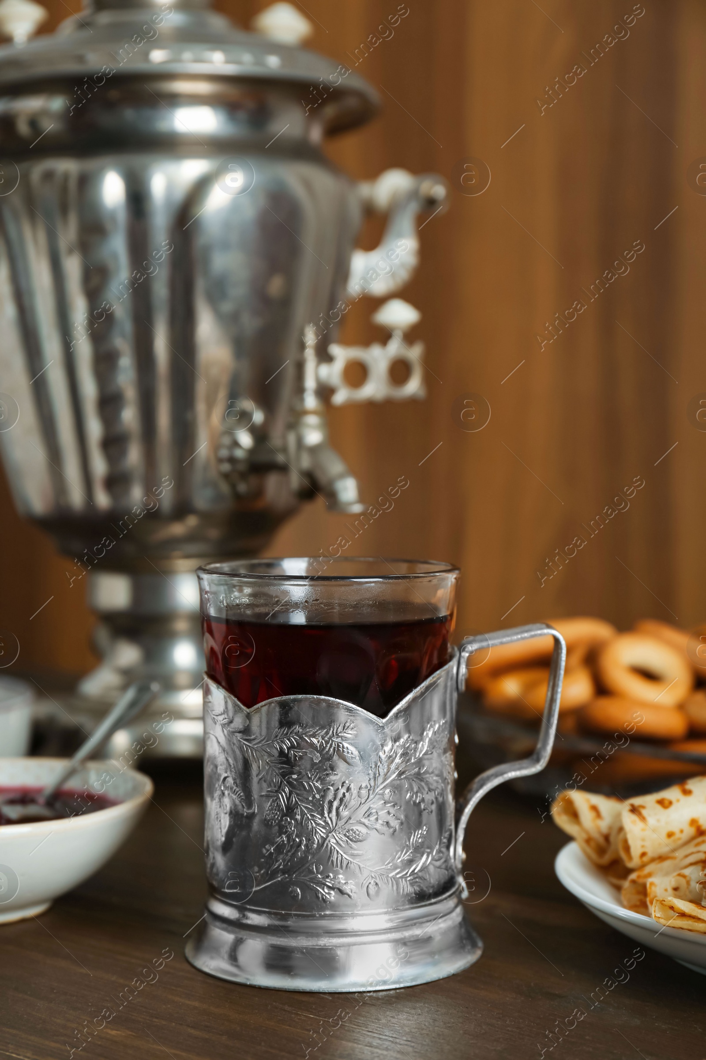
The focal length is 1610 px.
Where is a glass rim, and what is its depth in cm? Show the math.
Location: (327, 560)
Edge pixels: (196, 573), (458, 568)
Size in the image = √((458 - 196)² + (573 - 568)²) = 262 px
Actual size ≈ 7.2 cm
Depth = focal length × actual size / size in the image = 1610 × 7.2 / 262 = 44.2 cm
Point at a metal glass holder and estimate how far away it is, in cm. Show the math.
Location: (345, 834)
Edge pixels: (227, 978), (539, 624)
Size in the image = √((539 - 227)² + (978 - 624)²) = 472 px
Actual size ≈ 12.3 cm
Depth = focal length × actual size / size in the image = 1610 × 12.3 / 472 = 42.0 cm
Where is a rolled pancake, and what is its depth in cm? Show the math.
Location: (590, 823)
Edge pixels: (565, 792), (616, 859)
Size in the image = √((616 - 565)² + (859 - 792)²) = 84 px
Actual size ≈ 2.4 cm
Depth = focal length × actual size / size in the image = 1610 × 2.4 / 84 = 46.0 cm
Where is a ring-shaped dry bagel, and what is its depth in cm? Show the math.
Location: (539, 649)
Edge pixels: (468, 671), (613, 626)
Size in the image = √((613 - 468)² + (671 - 626)²) = 152 px
Actual size ≈ 6.0 cm
Depth = focal length × actual size / size in the image = 1610 × 6.0 / 152 = 63.6 cm
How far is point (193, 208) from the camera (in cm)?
59.1
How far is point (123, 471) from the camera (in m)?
0.623
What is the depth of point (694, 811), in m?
0.458
